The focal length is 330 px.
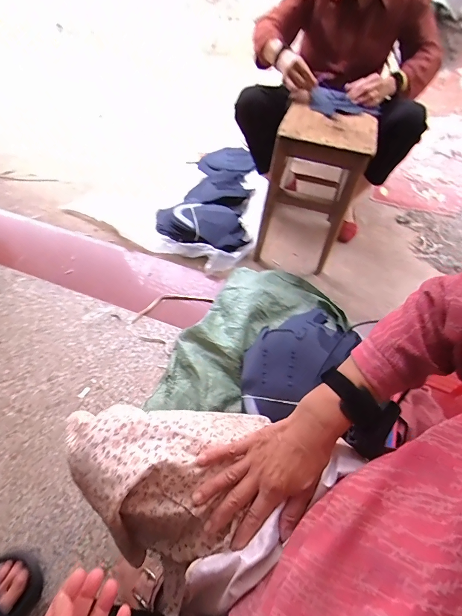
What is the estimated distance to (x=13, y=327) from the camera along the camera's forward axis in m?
0.979

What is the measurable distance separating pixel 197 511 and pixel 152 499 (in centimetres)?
5.6

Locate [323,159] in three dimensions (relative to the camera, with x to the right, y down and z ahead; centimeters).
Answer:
(24.3, -38.9, 85.3)

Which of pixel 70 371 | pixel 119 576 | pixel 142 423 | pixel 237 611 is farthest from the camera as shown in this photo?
pixel 70 371

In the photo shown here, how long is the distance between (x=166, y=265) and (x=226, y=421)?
2.401 feet

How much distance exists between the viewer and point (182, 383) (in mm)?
842

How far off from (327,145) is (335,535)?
32.84 inches

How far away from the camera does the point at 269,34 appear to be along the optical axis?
3.273 ft

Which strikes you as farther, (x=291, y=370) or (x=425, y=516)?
(x=291, y=370)

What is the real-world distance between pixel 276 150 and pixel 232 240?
334 mm

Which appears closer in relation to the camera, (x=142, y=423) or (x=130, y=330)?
(x=142, y=423)

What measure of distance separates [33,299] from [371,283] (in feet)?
3.719

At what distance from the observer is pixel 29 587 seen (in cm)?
61.4

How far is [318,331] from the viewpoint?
76.1cm

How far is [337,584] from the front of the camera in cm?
23.5

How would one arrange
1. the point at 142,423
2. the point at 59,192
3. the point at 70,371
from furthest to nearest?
the point at 59,192 > the point at 70,371 > the point at 142,423

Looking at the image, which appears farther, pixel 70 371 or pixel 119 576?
pixel 70 371

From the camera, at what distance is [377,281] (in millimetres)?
1175

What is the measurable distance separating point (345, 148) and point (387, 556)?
2.749 feet

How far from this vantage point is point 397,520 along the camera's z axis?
240 mm

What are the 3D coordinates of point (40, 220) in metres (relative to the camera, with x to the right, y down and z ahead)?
(-0.737, -0.339, 1.258)

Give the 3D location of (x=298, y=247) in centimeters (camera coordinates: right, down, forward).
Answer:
(25.8, -22.8, 123.9)

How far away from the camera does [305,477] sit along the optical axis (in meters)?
0.347
